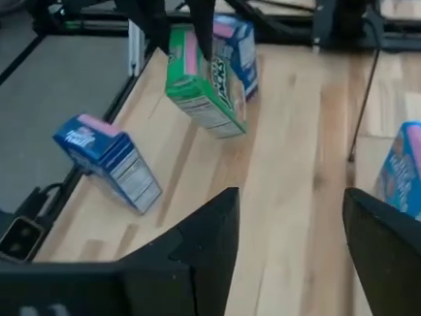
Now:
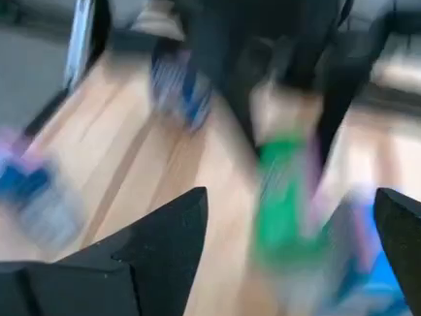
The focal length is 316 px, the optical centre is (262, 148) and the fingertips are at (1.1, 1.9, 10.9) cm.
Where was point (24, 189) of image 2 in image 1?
[110, 159]
